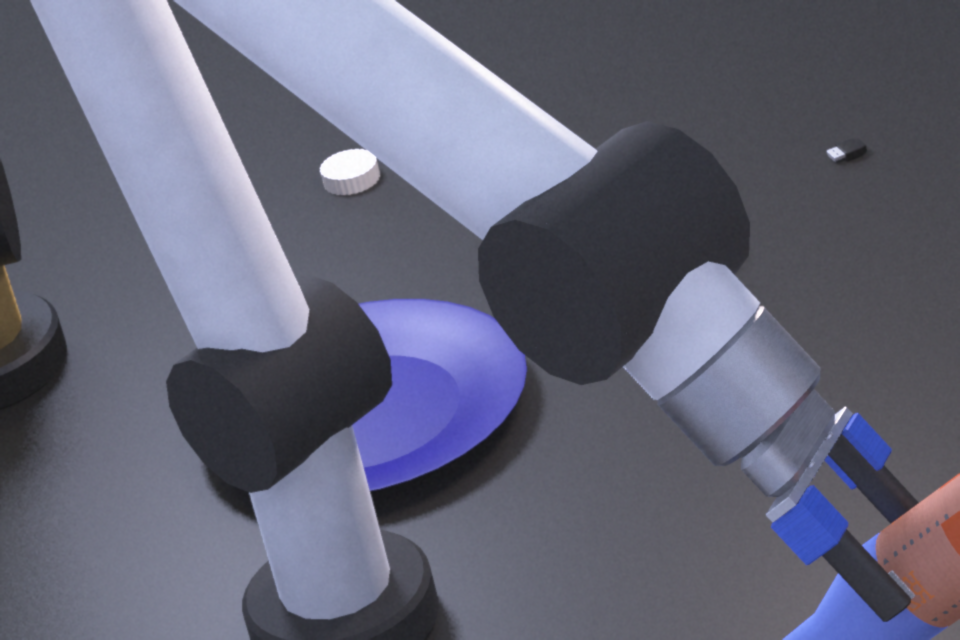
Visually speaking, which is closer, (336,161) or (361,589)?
(361,589)

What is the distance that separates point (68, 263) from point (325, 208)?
215 millimetres

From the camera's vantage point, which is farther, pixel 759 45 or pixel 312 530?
pixel 759 45

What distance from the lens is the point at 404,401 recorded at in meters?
2.235

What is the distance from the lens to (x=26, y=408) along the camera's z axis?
2.333 m

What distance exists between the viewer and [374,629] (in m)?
1.967

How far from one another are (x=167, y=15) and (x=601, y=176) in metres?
0.390

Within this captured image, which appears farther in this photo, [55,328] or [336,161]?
[336,161]

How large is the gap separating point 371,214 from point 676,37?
337 millimetres

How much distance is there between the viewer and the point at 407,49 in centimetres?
161.8

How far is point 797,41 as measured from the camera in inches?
101.73

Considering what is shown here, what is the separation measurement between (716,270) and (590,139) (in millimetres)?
957

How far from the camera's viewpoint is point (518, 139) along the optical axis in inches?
62.19

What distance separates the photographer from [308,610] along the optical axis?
1.984 m

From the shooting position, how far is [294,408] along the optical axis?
1.878 meters

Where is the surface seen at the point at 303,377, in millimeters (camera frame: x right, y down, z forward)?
(-108, 35, 1883)

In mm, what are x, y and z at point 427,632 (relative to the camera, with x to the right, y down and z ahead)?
(-34, 204, 2001)
